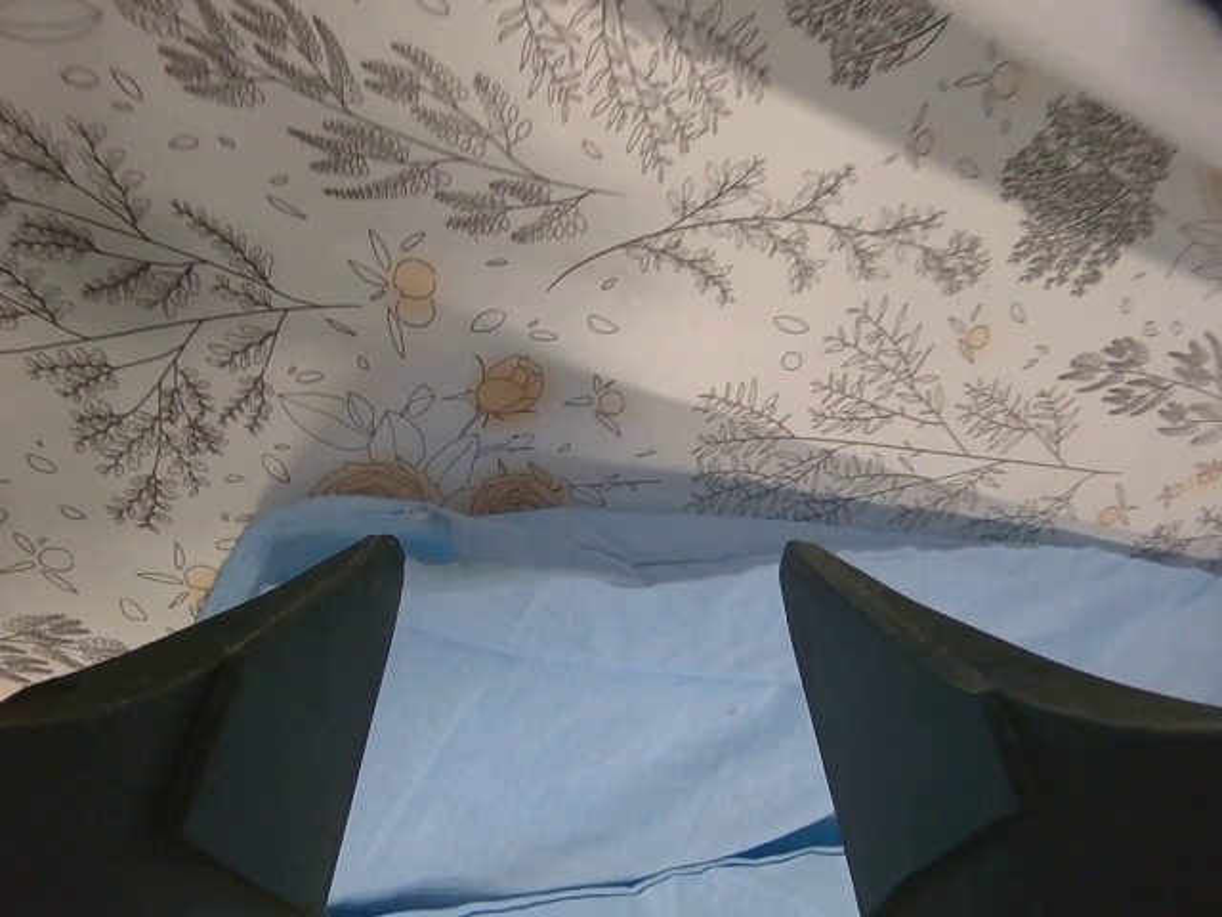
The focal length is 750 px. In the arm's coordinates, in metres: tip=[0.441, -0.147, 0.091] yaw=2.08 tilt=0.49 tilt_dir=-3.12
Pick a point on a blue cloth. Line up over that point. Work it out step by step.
Blue cloth: at (592, 740)
Spot straight below the gripper: (530, 422)
Offset right in the image ~ 0.018 m
Offset up in the image ~ -0.127 m
Image right, in the arm's axes = (cos(yaw), sin(yaw)) = (cos(2.08), sin(2.08)) = (-0.487, 0.873)
Image up, in the arm's axes = (-sin(yaw), cos(yaw)) = (-0.873, -0.487)
Move = offset right * image right + offset up * image up = 0.018 * (-0.487, 0.873) + (-0.127) * (-0.873, -0.487) = (0.102, 0.078) m
Target = tip + move = (0.441, -0.147) + (0.102, 0.078) = (0.543, -0.069) m
Distance to move = sqrt(0.102**2 + 0.078**2) = 0.128 m
Lined up before the move (within 0.02 m)? 0.128 >= 0.02, so no
